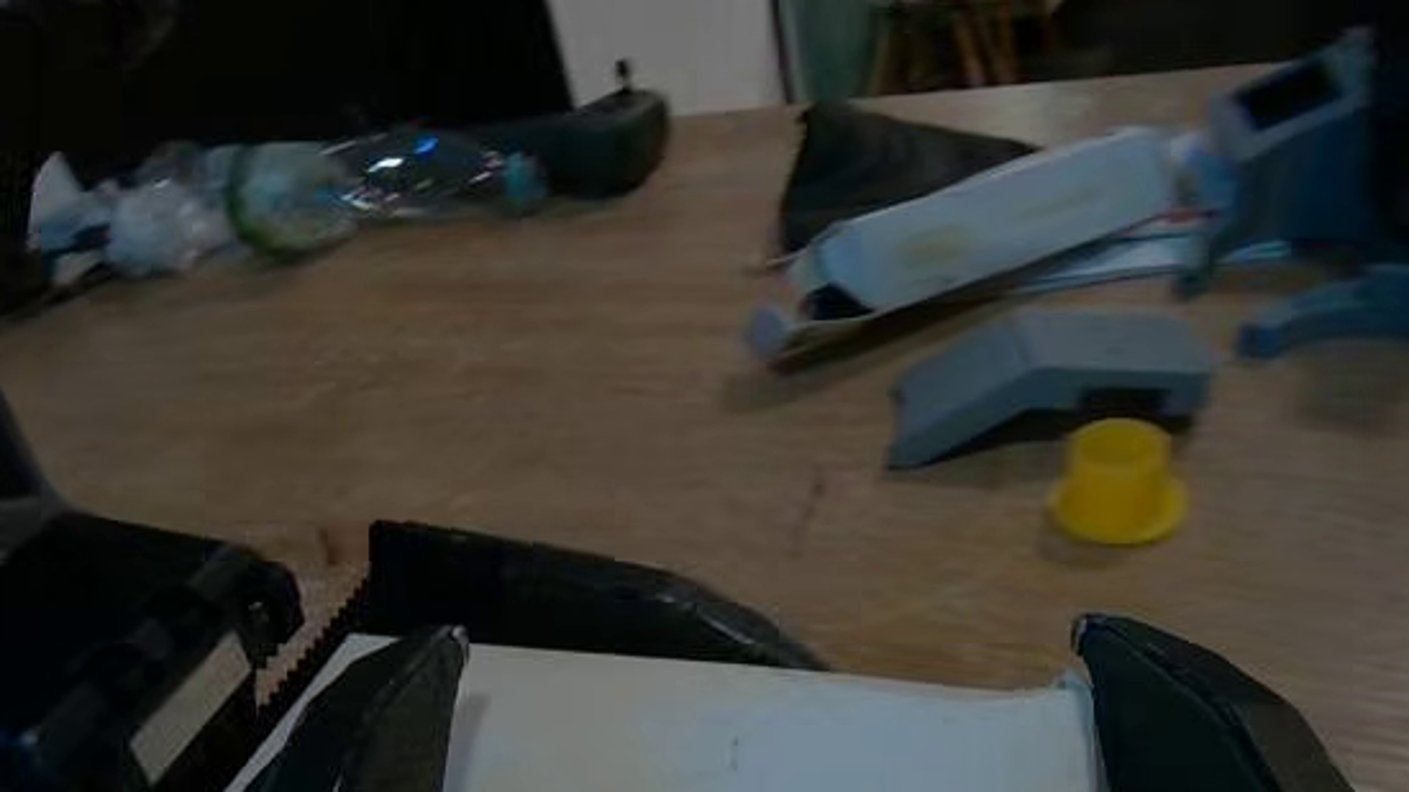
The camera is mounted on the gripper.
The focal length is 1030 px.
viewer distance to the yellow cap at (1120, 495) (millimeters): 222
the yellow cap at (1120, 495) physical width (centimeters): 2.4
